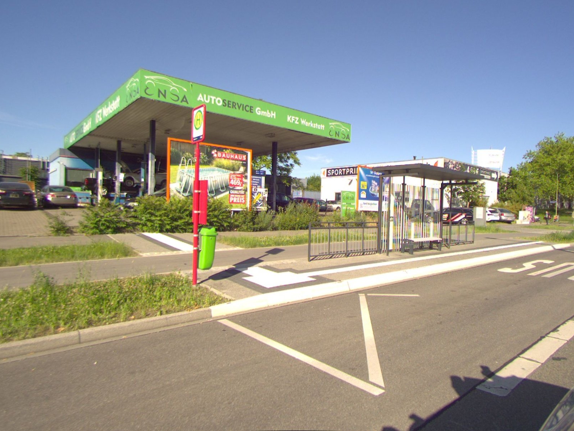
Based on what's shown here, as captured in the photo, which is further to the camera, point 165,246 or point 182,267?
point 165,246

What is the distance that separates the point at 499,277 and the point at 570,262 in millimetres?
4653

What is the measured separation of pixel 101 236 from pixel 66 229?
1.13 meters

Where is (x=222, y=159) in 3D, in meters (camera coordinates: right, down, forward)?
(-2.76, -2.31, 15.39)

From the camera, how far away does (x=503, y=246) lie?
13.6m

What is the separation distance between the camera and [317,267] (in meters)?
8.25

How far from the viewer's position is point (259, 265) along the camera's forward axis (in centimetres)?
824

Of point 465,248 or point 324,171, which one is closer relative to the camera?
point 465,248

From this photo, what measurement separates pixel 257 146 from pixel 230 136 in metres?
3.50

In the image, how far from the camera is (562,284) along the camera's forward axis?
7392 mm

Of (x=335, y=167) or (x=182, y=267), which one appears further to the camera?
(x=335, y=167)

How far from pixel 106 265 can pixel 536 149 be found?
91265 mm

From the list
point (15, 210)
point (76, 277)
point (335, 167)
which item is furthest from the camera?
point (335, 167)

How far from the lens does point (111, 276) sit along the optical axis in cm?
652

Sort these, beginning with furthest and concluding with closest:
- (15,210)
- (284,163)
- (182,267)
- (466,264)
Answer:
1. (284,163)
2. (15,210)
3. (466,264)
4. (182,267)

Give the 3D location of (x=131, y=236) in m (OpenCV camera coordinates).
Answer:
(-5.14, 0.66, 11.98)

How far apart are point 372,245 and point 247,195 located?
6.44 meters

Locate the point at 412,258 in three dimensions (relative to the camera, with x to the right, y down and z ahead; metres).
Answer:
(3.54, 1.16, 9.95)

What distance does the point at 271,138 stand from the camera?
76.1 feet

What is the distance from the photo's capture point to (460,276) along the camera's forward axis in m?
8.43

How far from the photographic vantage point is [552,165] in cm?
6817

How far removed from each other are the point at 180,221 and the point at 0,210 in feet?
39.3

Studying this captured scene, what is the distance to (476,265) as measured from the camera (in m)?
10.2
